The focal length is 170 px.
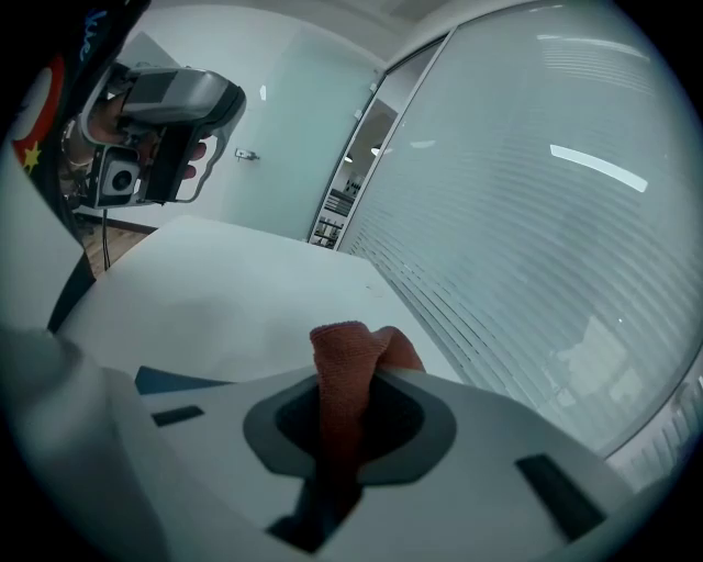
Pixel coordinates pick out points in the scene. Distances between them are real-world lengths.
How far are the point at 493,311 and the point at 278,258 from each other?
0.465 m

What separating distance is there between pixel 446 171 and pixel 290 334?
0.550 metres

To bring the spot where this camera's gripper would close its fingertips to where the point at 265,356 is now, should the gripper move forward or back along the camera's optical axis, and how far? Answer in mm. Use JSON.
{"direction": "forward", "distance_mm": 62}

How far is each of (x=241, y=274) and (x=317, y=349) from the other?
0.266 m

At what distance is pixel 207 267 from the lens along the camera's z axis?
0.228 meters

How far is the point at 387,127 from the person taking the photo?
2190 mm

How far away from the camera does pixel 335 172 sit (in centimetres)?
145.2

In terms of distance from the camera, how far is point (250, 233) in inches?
15.71

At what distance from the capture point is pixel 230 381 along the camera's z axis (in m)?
0.126

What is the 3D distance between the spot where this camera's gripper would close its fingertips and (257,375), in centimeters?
11.4

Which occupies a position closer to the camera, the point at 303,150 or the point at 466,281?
the point at 466,281

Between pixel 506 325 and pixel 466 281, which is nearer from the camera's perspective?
pixel 506 325

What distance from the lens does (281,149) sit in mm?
1159

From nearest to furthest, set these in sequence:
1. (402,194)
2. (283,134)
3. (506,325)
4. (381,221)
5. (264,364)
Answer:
(264,364) < (506,325) < (402,194) < (381,221) < (283,134)

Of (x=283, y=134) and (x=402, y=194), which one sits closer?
(x=402, y=194)

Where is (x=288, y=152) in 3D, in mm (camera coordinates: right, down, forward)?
(-586, -1135, 1190)

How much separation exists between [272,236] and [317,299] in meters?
0.271

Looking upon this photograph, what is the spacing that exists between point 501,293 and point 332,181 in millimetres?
1664

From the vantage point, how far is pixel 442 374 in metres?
0.263

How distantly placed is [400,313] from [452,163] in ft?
1.467

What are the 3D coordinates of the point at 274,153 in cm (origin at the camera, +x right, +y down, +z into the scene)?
(-70.4, -111.1, 115.1)

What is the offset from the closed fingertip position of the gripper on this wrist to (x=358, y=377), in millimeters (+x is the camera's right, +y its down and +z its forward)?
(9, -9, -38)

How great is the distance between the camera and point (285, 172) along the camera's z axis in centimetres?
128.4

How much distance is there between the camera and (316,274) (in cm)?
37.4

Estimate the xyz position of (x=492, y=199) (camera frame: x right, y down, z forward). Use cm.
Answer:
(30.3, -17.8, 28.0)

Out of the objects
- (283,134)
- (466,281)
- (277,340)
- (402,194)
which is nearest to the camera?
(277,340)

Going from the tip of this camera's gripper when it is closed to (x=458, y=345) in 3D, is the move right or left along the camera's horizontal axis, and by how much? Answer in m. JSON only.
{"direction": "right", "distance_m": 0.229}
